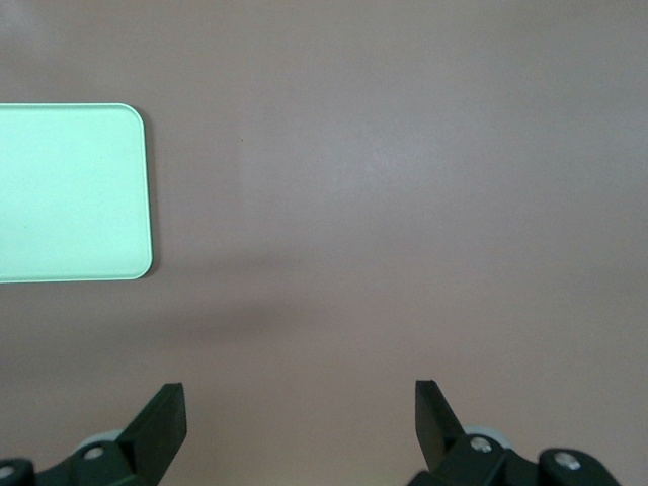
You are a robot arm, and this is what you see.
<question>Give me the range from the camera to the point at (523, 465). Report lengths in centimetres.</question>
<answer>The camera is 10.2 centimetres from the point at (523, 465).</answer>
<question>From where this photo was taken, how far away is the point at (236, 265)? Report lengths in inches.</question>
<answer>It's about 24.4 inches away.</answer>
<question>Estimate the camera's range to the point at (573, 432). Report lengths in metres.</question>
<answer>That's 0.678 metres.</answer>
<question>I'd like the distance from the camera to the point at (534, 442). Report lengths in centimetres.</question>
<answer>67.7 centimetres, roughly.</answer>
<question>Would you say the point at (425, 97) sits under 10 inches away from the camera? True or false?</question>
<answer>False</answer>
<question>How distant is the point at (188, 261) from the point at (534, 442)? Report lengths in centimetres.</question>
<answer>approx 66.4 centimetres</answer>
